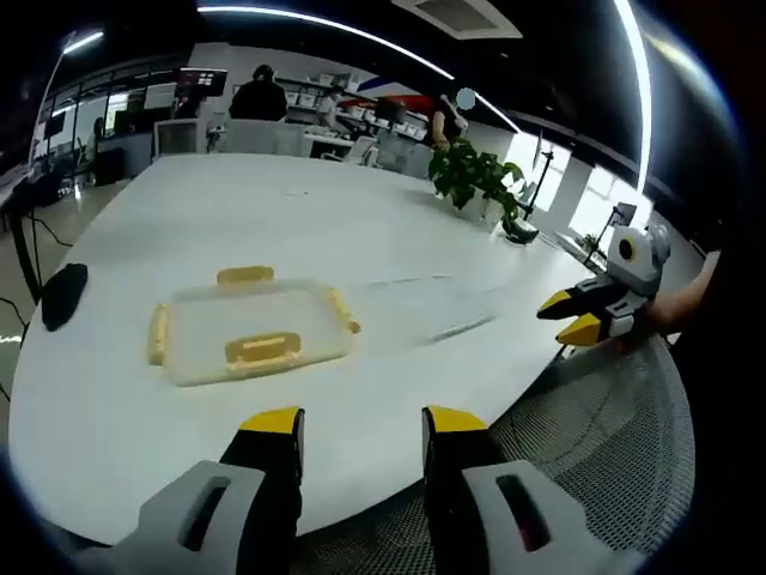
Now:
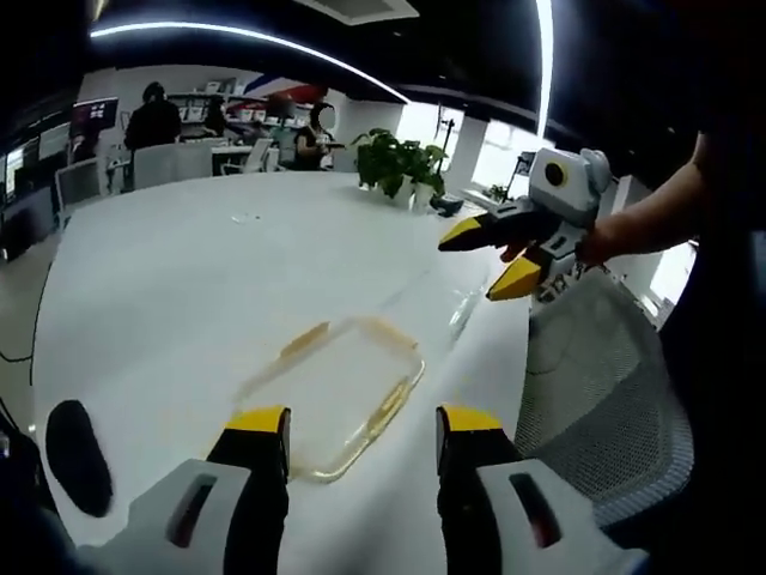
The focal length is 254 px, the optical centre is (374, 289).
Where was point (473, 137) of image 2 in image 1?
[577, 180]
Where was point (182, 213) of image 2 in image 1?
[245, 177]
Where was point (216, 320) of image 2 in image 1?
[206, 250]
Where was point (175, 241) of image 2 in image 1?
[223, 194]
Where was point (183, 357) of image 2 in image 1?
[167, 265]
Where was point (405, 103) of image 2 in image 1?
[515, 131]
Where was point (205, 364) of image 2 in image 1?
[175, 274]
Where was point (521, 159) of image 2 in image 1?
[616, 210]
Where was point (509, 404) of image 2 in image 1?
hidden
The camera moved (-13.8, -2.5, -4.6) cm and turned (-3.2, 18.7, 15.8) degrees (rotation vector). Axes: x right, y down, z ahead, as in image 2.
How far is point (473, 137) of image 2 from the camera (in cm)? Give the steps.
Same point in image 1: (577, 180)
Lens distortion: too large to triangulate
Depth ≈ 487.9 cm
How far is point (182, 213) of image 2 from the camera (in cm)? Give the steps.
Same point in image 1: (245, 177)
Lens distortion: too large to triangulate
Depth ≈ 46.7 cm
